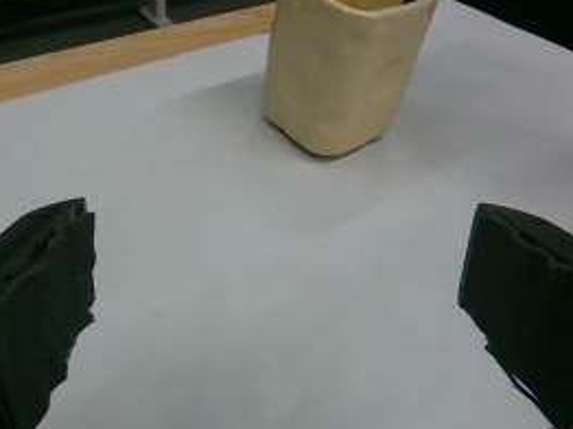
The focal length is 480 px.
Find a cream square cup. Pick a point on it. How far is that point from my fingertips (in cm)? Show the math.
Where the fingertips would meet: pixel (274, 244), depth ≈ 11.4 cm
Cream square cup: pixel (348, 33), depth ≈ 27.9 cm
Ahead = object depth - fingertip depth = 27.9 - 11.4 = 16.5 cm
Right of the fingertips ≈ 5.8 cm
Down from the fingertips ≈ -11.3 cm
Total distance = √(ahead² + right² + down²) = √(16.5² + 5.8² + (-11.3)²) = 20.8 cm
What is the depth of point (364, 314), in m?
0.258
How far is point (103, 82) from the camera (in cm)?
40.2
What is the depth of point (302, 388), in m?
0.226
